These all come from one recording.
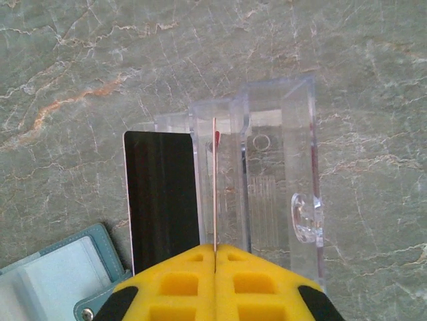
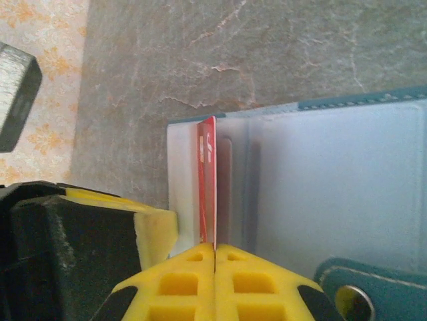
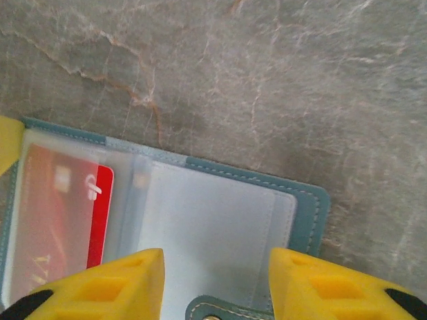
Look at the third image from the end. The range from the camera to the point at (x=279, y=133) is 18.0 cm.
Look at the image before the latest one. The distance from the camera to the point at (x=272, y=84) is 11.6 cm.
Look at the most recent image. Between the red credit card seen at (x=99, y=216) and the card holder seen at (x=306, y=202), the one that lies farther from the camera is the red credit card.
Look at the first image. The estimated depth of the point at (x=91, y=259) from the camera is 19.6 cm.
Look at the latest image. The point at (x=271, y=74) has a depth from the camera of 10.4 cm.
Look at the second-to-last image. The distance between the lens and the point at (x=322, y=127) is 9.6 cm.
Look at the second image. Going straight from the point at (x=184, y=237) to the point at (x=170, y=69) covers 11.7 cm.
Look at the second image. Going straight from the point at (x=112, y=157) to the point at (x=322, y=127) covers 24.0 cm.
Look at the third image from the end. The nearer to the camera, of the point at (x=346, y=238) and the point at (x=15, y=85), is the point at (x=346, y=238).
